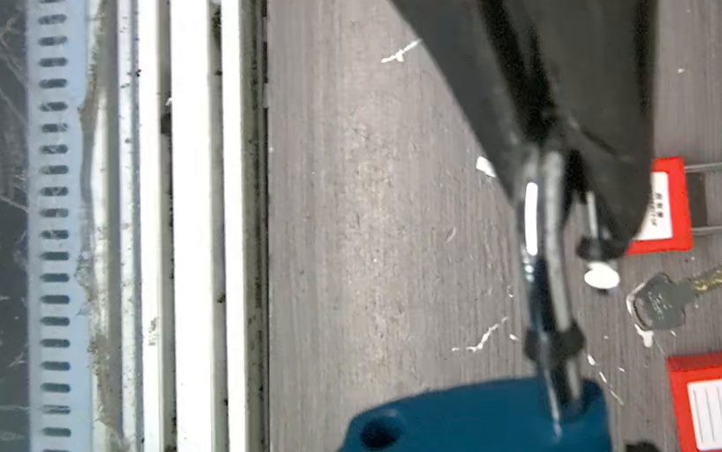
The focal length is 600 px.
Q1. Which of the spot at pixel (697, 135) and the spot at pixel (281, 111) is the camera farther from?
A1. The spot at pixel (281, 111).

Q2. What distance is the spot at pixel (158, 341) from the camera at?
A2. 36.2 cm.

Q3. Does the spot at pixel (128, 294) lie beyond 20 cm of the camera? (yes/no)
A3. Yes.

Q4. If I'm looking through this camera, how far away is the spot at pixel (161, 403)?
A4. 36.6 cm.

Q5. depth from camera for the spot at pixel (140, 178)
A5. 35.6 cm.

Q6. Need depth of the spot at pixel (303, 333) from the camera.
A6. 33.4 cm.

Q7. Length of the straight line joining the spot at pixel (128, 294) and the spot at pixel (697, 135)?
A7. 30.3 cm.

